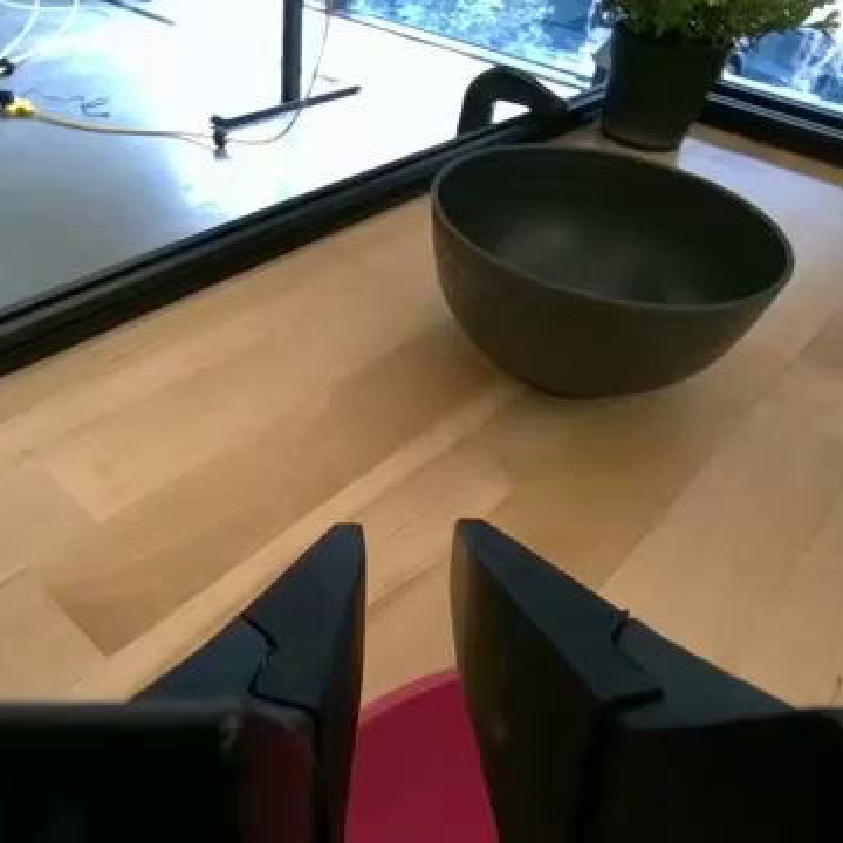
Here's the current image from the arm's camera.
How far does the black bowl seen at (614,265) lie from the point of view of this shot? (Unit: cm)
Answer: 38.8 cm
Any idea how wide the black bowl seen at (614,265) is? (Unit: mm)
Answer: 143 mm
